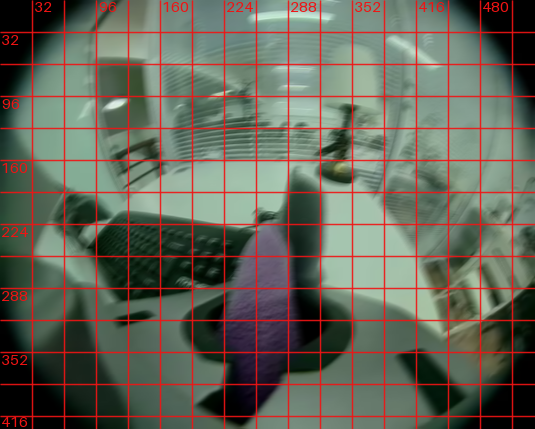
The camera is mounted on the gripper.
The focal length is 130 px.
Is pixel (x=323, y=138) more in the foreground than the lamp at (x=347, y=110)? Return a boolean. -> False
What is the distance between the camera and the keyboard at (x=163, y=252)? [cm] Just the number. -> 13.8
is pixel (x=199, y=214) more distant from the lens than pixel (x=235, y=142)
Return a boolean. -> False
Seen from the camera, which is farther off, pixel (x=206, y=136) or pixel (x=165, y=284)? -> pixel (x=206, y=136)
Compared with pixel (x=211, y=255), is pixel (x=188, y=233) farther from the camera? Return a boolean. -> True
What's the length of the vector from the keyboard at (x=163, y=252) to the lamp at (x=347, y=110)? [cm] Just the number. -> 51.7
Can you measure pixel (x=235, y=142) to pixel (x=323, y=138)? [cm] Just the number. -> 36.3
